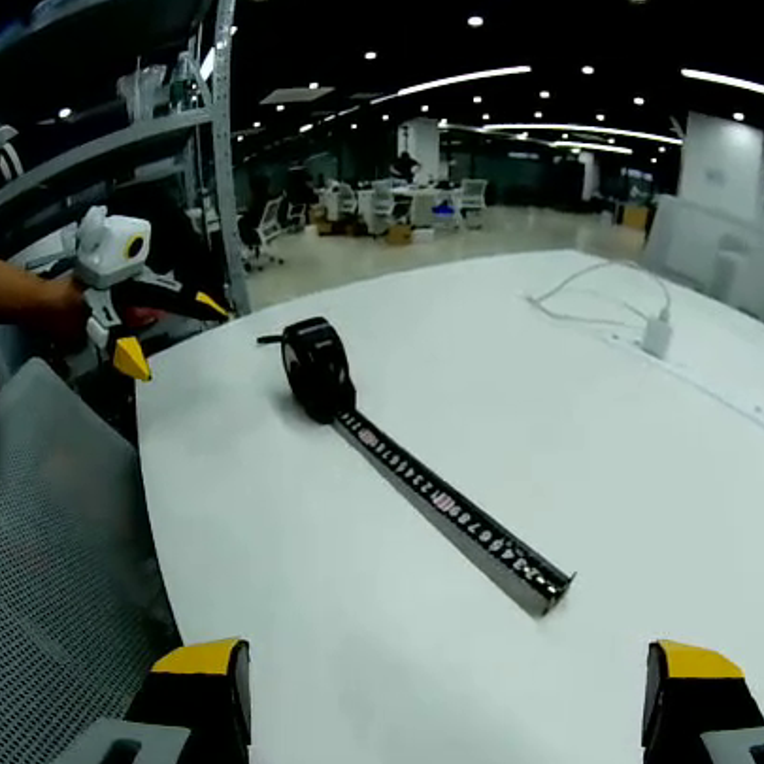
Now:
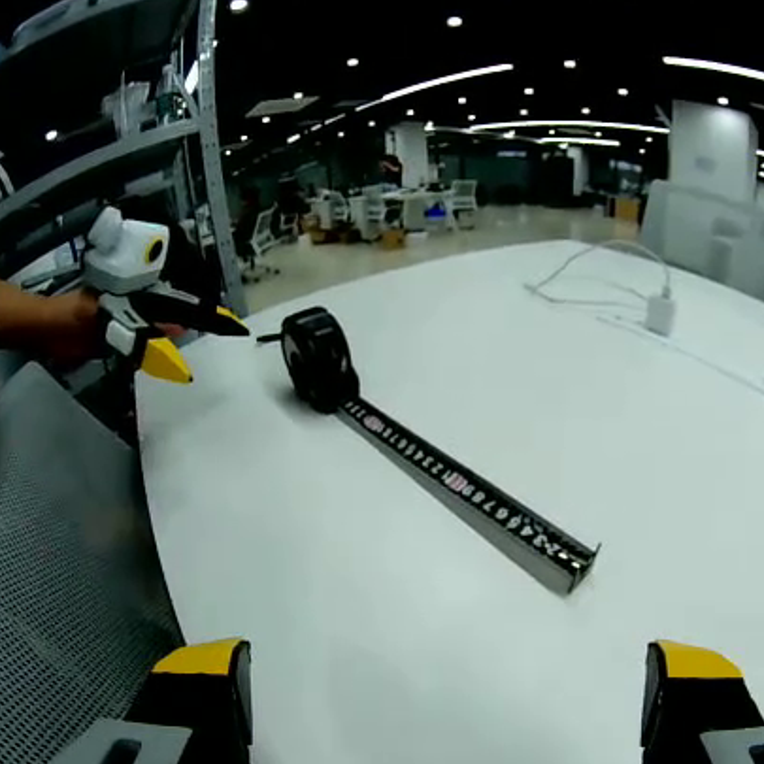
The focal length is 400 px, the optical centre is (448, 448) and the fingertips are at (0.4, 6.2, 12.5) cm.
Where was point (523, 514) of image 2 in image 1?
[505, 537]
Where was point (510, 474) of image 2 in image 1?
[496, 496]
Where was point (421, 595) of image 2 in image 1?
[405, 609]
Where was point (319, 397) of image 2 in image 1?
[316, 407]
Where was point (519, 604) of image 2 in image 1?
[498, 623]
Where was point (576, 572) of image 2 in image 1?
[551, 597]
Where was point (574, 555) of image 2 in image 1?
[551, 580]
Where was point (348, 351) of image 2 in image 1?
[346, 364]
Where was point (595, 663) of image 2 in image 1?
[565, 682]
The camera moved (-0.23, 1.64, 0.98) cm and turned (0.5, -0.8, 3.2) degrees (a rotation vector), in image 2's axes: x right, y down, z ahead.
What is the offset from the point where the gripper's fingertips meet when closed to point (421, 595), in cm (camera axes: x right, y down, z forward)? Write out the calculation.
Match in image 1: (405, 609)
Lens distortion: too large to triangulate
Depth: about 20.6 cm
Right of the camera: about -1.4 cm
Down from the camera: about 7.9 cm
From the fingertips = (right, down, depth) - fingertips = (-1.4, 7.9, 20.6) - (0.4, 6.2, 12.5) = (-1.8, 1.7, 8.1) cm
Between the fingers? no
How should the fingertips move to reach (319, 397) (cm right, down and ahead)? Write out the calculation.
Match in image 1: (316, 407)
Lens distortion: small
Corrected for the turn = (316, 407) rotated by (-0.5, 0.8, -3.2) degrees = (320, 418)
Parallax in y = 418 - 397 = 21 px
Pixels from centre = 418 - 448 = -30 px
Depth = (focal length * move down - pixels from centre * move ahead) / parallax = (400 * 1.64 - (-30) * 0.98) / 21 = (656 - (-29.4)) / 21 = 685.4 / 21 = 32.6 cm
Right of the camera: about -10.9 cm
Down from the camera: about -4.4 cm
From the fingertips = (right, down, depth) - fingertips = (-10.9, -4.4, 32.6) - (0.4, 6.2, 12.5) = (-11.3, -10.6, 20.1) cm
Between the fingers? no
